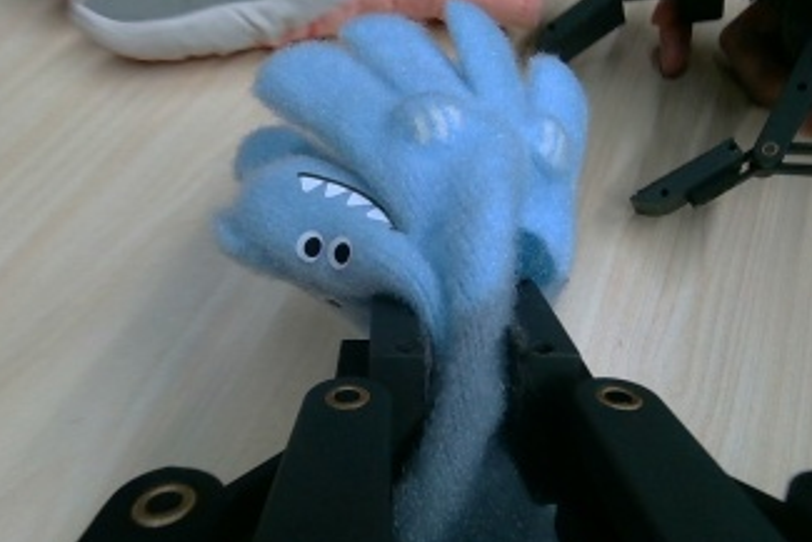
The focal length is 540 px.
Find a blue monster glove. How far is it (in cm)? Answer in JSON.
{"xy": [403, 201], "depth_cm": 9.5}
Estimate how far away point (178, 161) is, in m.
0.20
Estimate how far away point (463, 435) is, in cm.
8.4
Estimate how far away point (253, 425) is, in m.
0.16
